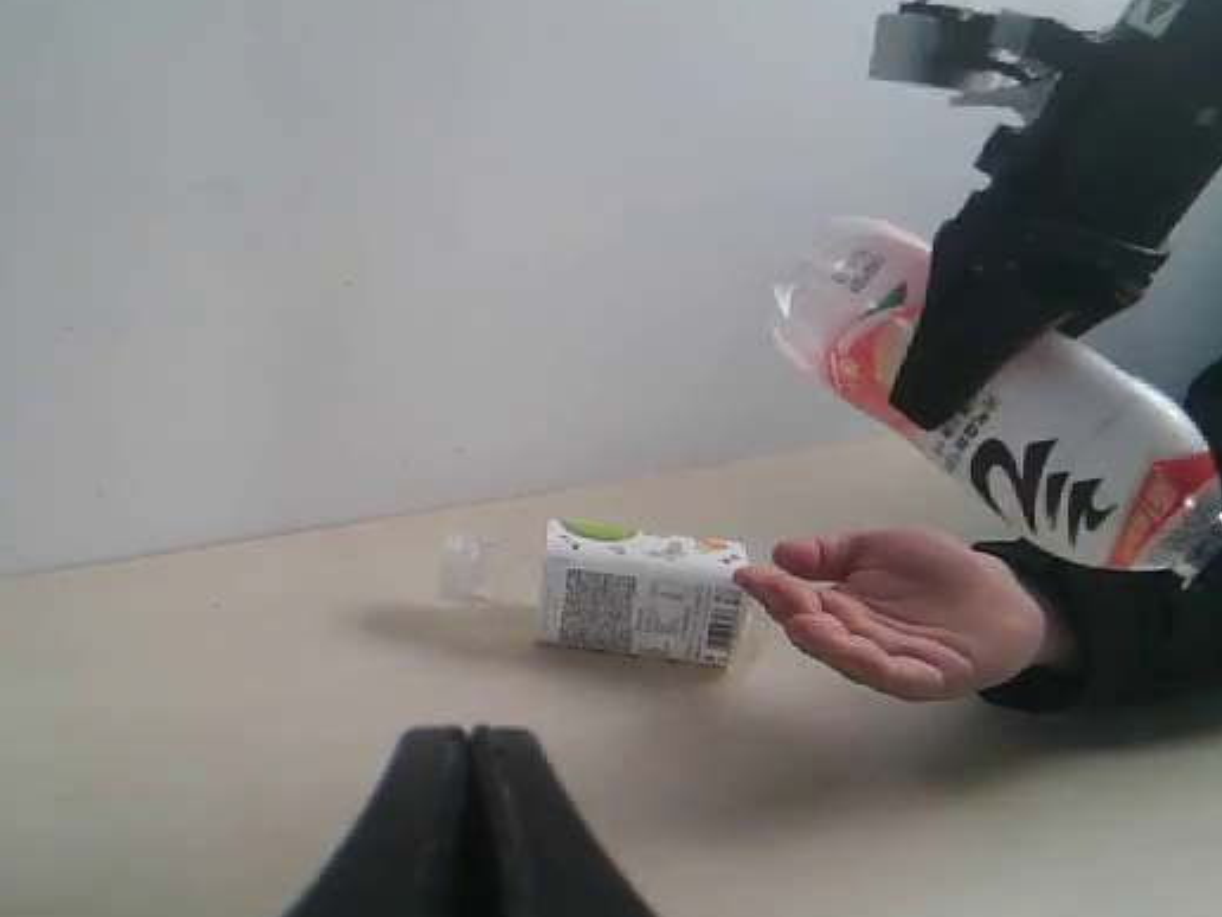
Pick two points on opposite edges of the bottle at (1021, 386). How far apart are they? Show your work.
True size ≈ 5.4 cm
Edge pixels: (960, 479), (1056, 335)
Apparent size = sqrt((1056 - 960)^2 + (479 - 335)^2) = 173 px
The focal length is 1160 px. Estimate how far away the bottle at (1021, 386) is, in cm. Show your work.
Depth = focal length * true size / apparent size = 1160 * 5.4 / 173 = 36.2 cm
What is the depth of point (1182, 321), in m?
1.22
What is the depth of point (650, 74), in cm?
76.3
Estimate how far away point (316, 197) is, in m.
0.68
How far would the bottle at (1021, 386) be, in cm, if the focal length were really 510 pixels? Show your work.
Depth = focal length * true size / apparent size = 510 * 5.4 / 173 = 15.9 cm
